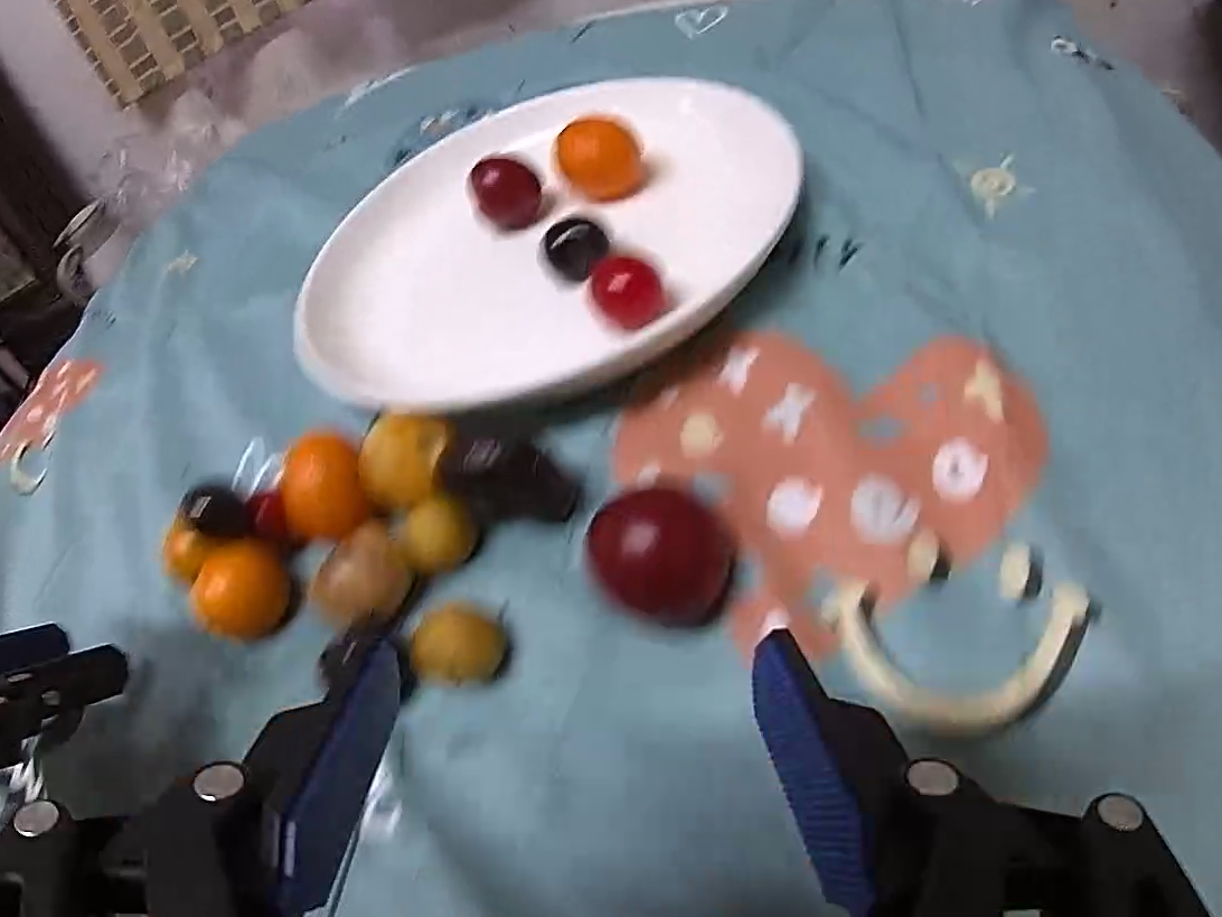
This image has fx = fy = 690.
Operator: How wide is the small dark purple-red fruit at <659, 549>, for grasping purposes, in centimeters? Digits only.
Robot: 4.2
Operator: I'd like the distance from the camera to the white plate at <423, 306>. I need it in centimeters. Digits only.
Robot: 34.0
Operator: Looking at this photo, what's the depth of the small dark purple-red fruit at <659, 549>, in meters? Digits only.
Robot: 0.186
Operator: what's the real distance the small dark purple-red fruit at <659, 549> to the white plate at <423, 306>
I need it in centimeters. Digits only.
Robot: 21.3
